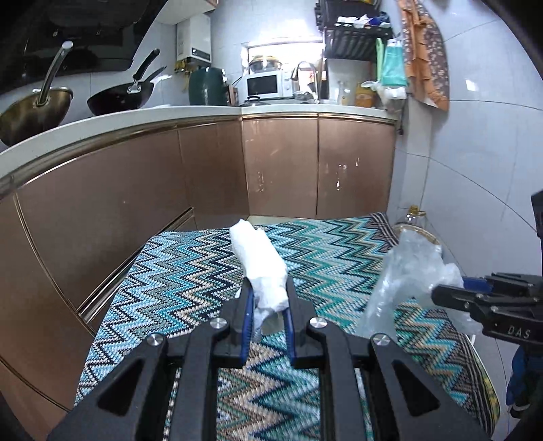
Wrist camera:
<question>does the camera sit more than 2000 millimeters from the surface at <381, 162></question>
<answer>No</answer>
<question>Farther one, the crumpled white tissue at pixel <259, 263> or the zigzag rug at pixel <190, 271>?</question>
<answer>The zigzag rug</answer>
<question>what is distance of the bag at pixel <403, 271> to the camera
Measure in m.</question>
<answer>0.133 meters</answer>
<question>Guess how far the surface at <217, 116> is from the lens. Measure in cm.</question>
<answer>84.8 centimeters</answer>
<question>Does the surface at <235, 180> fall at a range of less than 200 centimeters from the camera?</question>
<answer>Yes</answer>
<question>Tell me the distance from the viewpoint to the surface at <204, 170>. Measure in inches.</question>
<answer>32.2 inches</answer>
